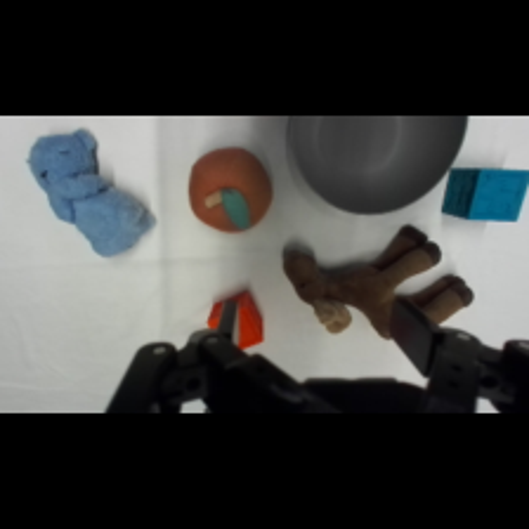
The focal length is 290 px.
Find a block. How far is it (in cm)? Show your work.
Location: (492, 194)
Edges: (486, 171), (486, 220)
Apparent size = 220 - 171 = 49 px
True size: about 5.5 cm
Depth = focal length * true size / apparent size = 290 * 5.5 / 49 = 32.6 cm
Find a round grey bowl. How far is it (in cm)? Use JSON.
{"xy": [357, 164], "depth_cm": 35.7}
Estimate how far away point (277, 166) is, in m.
0.36
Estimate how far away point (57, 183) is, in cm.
31.4
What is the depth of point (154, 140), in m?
0.36
